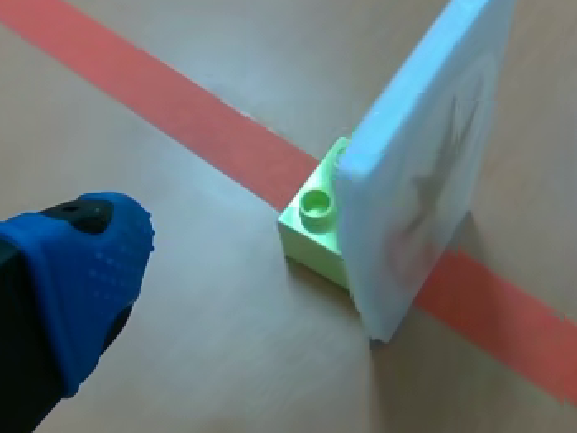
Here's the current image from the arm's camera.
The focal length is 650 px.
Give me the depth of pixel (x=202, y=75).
20.3 cm
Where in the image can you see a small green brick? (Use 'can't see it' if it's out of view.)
(x=316, y=227)
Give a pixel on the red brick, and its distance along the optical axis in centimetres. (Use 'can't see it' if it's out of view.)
can't see it
